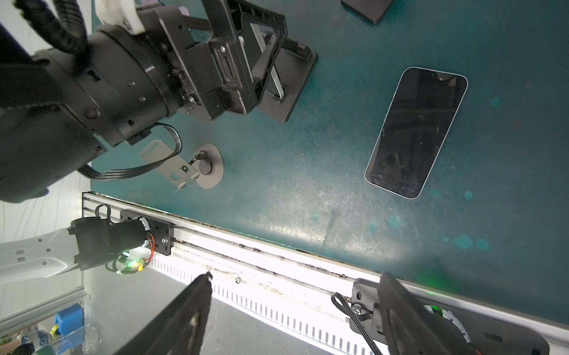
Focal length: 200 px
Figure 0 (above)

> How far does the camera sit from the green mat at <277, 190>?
Its depth is about 13.4 in.
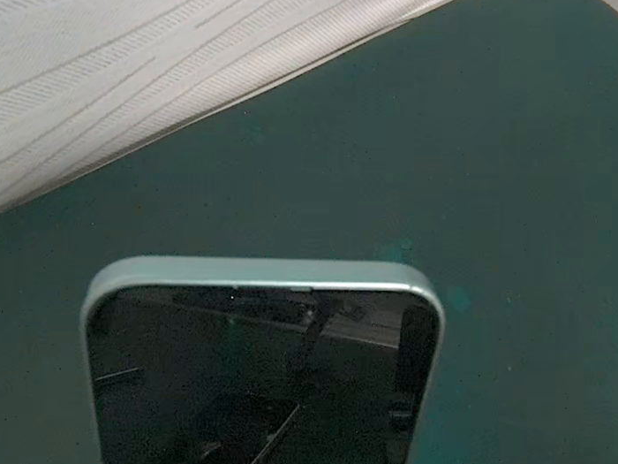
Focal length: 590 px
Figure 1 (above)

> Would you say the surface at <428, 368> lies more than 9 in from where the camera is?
no
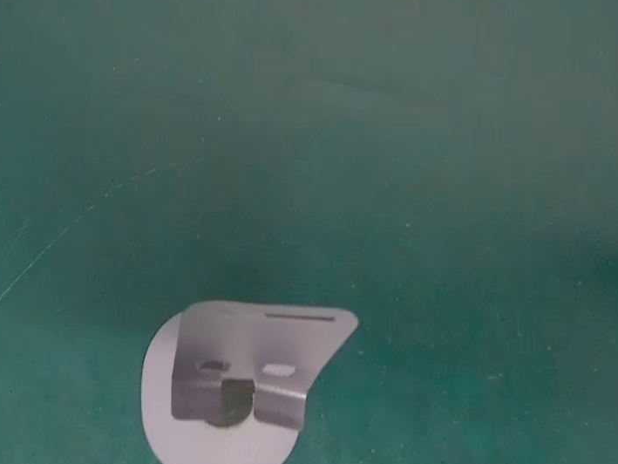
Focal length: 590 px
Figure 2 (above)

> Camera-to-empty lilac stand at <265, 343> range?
8.3 in.
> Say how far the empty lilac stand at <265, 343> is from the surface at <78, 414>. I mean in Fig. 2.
Around 5.2 in.
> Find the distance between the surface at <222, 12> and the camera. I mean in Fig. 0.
Depth: 4.6 in.
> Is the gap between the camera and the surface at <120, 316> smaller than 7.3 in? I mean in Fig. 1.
yes
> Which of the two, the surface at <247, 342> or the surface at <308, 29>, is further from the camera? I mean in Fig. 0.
The surface at <247, 342> is deeper.
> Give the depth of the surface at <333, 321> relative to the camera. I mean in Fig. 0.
The surface at <333, 321> sits about 12.0 in away.
